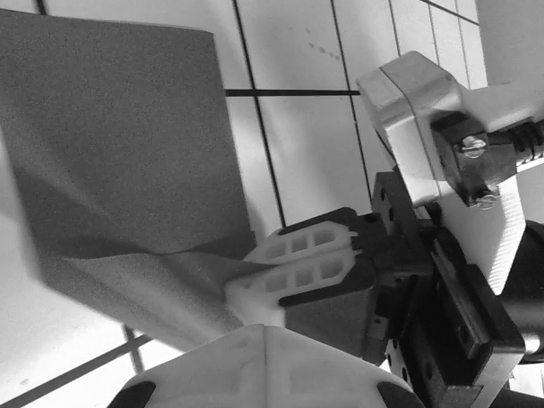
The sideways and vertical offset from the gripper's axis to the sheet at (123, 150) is 5.6 cm to the left and 3.2 cm up.
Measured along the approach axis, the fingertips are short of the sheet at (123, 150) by 7.2 cm.
